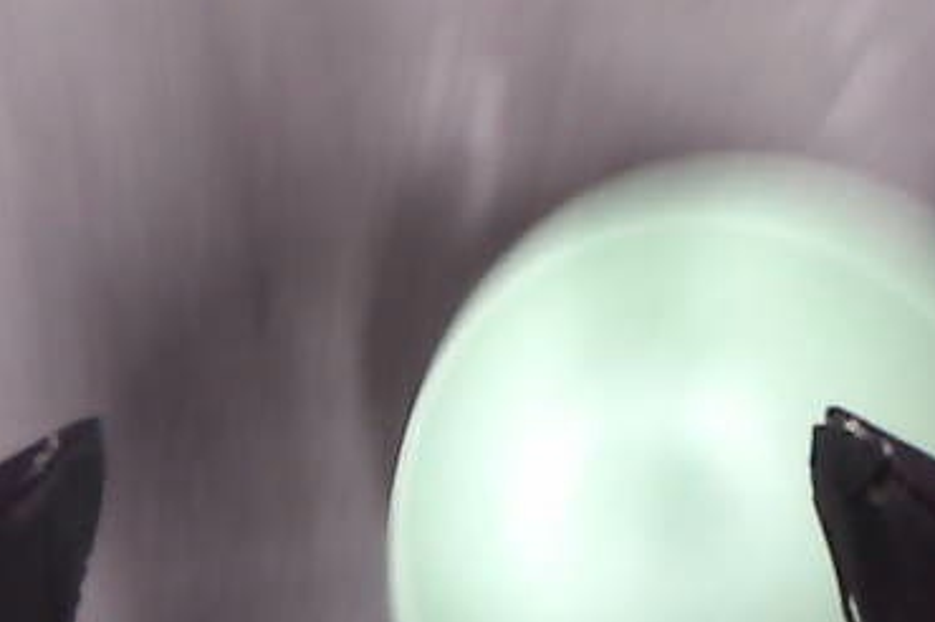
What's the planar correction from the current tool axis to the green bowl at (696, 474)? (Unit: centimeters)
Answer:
6.2 cm right, 9.8 cm down.
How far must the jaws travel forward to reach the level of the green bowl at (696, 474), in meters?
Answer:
Around 0.146 m.
